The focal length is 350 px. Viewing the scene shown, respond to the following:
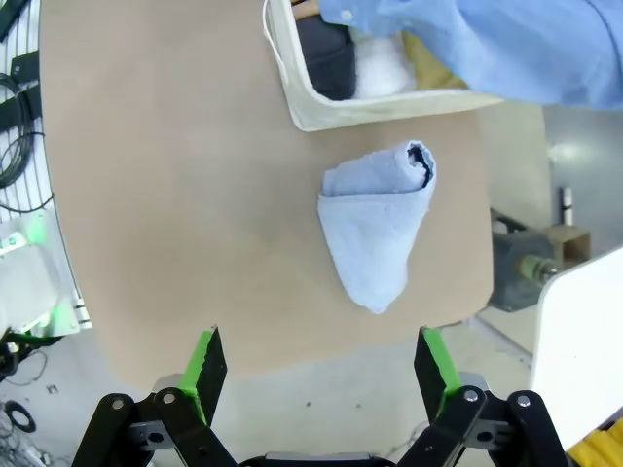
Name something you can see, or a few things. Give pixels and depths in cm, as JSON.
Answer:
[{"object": "dark grey roll", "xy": [326, 59], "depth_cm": 32.2}, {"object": "cone", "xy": [378, 224], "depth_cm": 32.8}]

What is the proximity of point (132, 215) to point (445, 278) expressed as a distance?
1.440 feet

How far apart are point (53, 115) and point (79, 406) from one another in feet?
5.518

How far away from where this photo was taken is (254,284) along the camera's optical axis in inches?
17.69

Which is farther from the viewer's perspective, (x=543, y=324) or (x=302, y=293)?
(x=543, y=324)

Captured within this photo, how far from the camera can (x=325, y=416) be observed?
5.220 feet

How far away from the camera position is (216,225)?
1.400ft

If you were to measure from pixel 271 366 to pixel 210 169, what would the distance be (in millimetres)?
279

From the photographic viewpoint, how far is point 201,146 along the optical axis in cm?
40.5

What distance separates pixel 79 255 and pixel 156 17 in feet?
1.082

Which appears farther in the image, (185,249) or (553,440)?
(185,249)

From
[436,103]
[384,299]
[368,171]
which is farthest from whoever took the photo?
[384,299]

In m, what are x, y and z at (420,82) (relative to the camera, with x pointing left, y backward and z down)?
(-0.119, -0.353, -0.176)

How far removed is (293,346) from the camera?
47.6cm

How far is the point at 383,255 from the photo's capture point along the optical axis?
0.363 meters

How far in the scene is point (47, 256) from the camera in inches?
20.31

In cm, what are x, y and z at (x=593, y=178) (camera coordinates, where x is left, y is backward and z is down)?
(-164.3, -157.6, -36.7)

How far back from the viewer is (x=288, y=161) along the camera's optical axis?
0.425 meters
